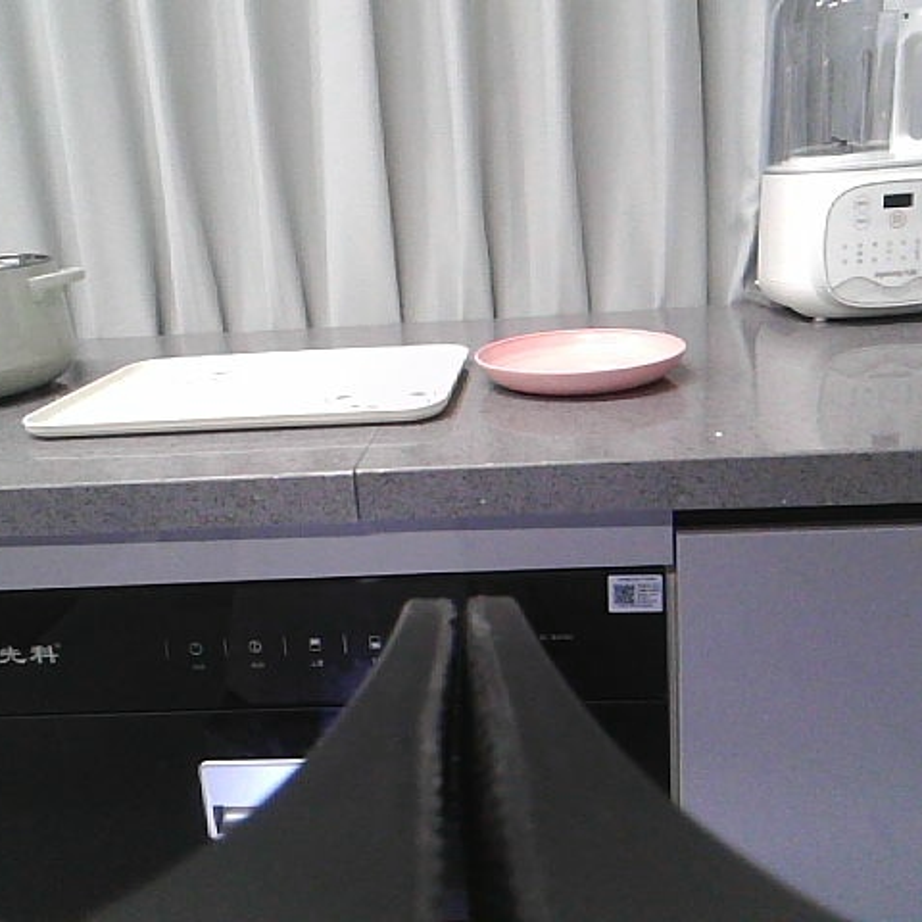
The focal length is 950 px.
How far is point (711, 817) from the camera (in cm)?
76.3
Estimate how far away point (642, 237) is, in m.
1.268
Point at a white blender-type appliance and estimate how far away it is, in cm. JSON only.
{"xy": [861, 221], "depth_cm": 102.2}
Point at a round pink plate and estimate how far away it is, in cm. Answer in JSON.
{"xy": [623, 350], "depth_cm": 96.3}
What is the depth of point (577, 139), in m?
1.227
